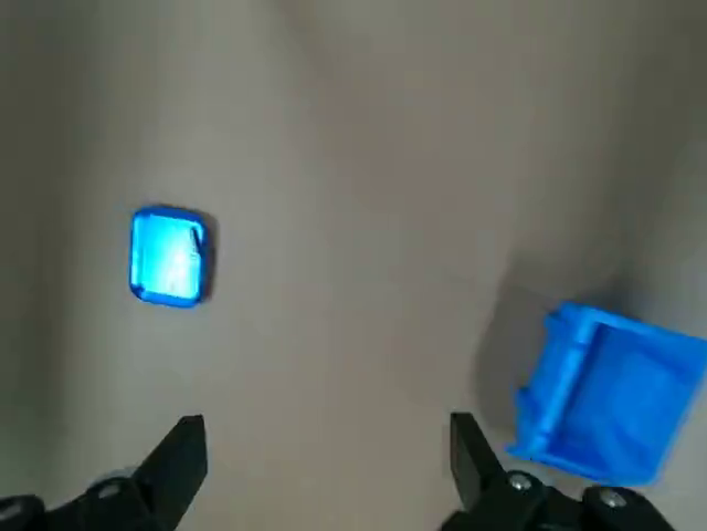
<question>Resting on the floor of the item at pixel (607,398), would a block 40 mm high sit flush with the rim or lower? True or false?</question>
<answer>True.</answer>
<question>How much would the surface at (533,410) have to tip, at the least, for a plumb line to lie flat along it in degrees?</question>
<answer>6</answer>
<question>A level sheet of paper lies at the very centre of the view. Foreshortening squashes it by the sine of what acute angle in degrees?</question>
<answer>78</answer>
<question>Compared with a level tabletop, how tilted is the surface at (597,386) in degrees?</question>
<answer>1</answer>
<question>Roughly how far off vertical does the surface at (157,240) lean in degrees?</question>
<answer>89</answer>
